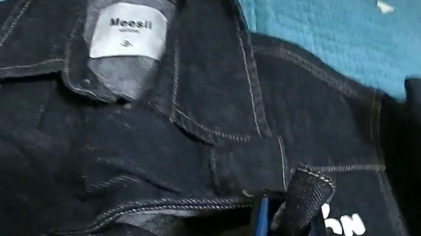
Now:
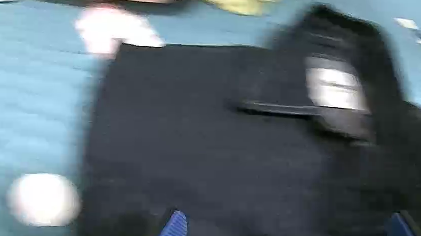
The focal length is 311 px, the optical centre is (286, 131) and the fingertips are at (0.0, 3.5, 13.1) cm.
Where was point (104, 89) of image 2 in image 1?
out of view
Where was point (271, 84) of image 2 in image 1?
[18, 40]
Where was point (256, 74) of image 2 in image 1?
[7, 30]
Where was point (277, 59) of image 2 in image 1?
[35, 5]
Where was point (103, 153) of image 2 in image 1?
out of view
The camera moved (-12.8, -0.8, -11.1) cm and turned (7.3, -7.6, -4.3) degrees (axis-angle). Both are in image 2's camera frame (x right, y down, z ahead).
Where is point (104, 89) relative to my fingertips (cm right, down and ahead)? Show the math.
Same point in image 1: out of view, so can't triangulate
Estimated depth ≈ 19.9 cm
Right of the camera ≈ -13.5 cm
Down from the camera ≈ -3.1 cm
Offset = (right, down, depth) − fingertips = (-13.5, -3.1, 19.9) − (0.0, 3.5, 13.1) = (-13.5, -6.6, 6.8) cm
Between the fingers? no
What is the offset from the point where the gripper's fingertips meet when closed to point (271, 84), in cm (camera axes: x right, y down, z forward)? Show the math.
Same point in image 1: (18, 40)
Lens distortion: too large to triangulate
Estimated depth ≈ 26.6 cm
Right of the camera = (x − centre x) × depth ÷ focal length = (271 − 286) × 26.6 ÷ 311 = -1.3 cm
Down from the camera = (y − centre y) × depth ÷ focal length = (84 − 131) × 26.6 ÷ 311 = -4.0 cm
Offset = (right, down, depth) − fingertips = (-1.3, -4.0, 26.6) − (0.0, 3.5, 13.1) = (-1.3, -7.5, 13.5) cm
Between the fingers? no
